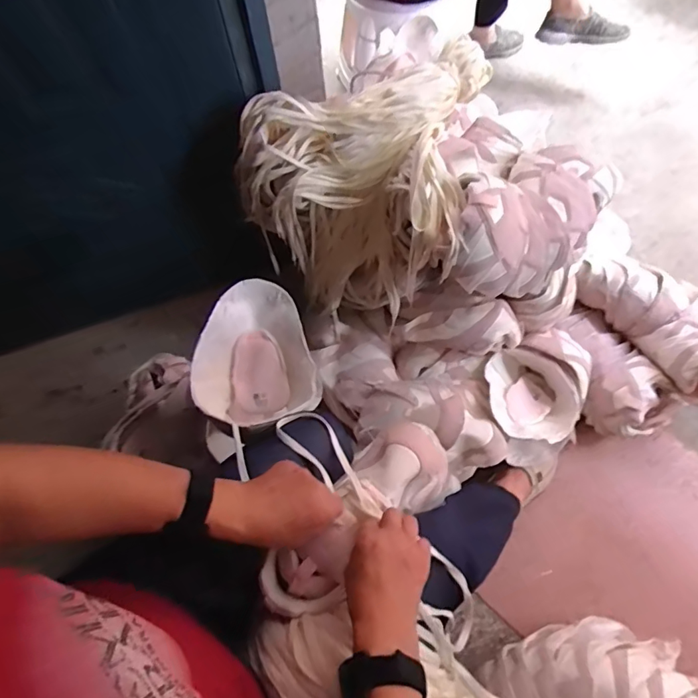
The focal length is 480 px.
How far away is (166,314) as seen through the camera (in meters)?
1.11

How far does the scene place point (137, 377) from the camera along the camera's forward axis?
0.88 m

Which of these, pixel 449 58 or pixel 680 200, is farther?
pixel 680 200

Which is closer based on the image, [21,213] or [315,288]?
[21,213]

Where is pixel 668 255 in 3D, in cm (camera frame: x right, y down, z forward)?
(81.9, -23.9, 124.4)

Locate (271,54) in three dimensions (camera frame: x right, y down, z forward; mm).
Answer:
(-133, -503, 829)

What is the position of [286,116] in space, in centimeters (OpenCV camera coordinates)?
(-9.4, -35.0, 72.9)

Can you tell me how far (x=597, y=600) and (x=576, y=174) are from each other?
0.74 m

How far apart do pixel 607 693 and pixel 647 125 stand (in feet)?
4.96

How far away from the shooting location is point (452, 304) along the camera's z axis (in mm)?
887

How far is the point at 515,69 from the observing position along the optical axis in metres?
1.62

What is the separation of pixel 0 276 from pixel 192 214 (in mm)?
334

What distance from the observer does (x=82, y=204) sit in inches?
27.89

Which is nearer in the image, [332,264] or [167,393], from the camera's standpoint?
[167,393]

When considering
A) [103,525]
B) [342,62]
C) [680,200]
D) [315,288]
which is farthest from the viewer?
[342,62]

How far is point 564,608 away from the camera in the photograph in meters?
0.86

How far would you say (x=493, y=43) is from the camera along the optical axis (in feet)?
5.41

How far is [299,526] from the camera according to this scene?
450 mm

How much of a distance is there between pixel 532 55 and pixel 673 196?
715 mm

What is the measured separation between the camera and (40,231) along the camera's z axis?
750mm

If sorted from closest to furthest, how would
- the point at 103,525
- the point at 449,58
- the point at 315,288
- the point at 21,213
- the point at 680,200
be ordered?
the point at 103,525
the point at 21,213
the point at 449,58
the point at 315,288
the point at 680,200

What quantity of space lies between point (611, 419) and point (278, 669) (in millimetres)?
733

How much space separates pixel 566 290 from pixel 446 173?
0.35 meters
